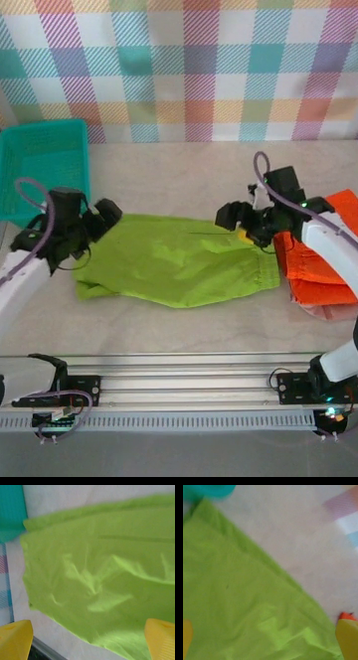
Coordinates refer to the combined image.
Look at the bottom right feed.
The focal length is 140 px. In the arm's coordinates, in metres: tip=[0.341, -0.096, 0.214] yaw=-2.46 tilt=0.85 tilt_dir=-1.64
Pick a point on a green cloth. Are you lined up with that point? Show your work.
Green cloth: at (232, 605)
Going straight down, the gripper lands at: (199, 607)
Gap right in the image ~ 0.053 m
Gap up in the image ~ -0.001 m
Image right, in the arm's axes = (cos(yaw), sin(yaw)) = (cos(-2.46), sin(-2.46)) = (-0.777, -0.630)
Image up, in the arm's axes = (-sin(yaw), cos(yaw)) = (0.630, -0.777)
Move = gap right * image right + gap up * image up = 0.053 * (-0.777, -0.630) + (-0.001) * (0.630, -0.777) = (-0.042, -0.033) m
New position = tip + move = (0.341, -0.096) + (-0.042, -0.033) = (0.299, -0.129) m
Distance to move = sqrt((-0.042)**2 + (-0.033)**2) = 0.053 m
Lined up (within 0.02 m)? 0.053 >= 0.02, so no
